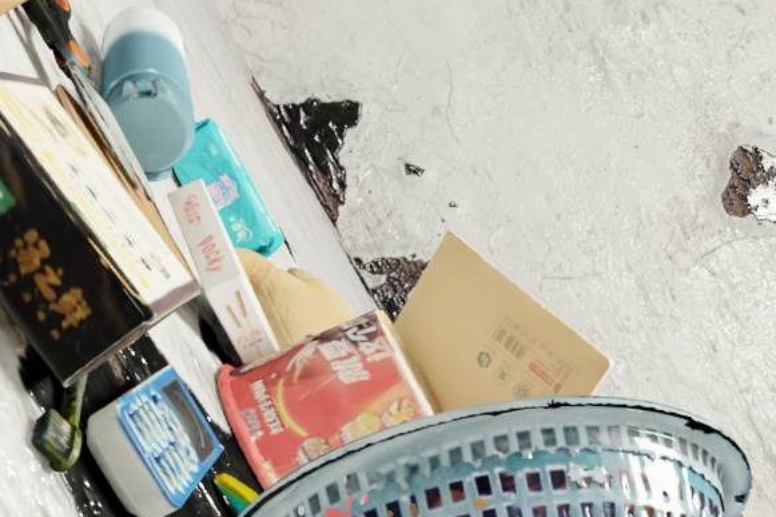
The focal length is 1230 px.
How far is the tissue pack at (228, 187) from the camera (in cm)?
102.1
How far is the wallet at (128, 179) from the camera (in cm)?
72.6
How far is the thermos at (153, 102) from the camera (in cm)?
87.1
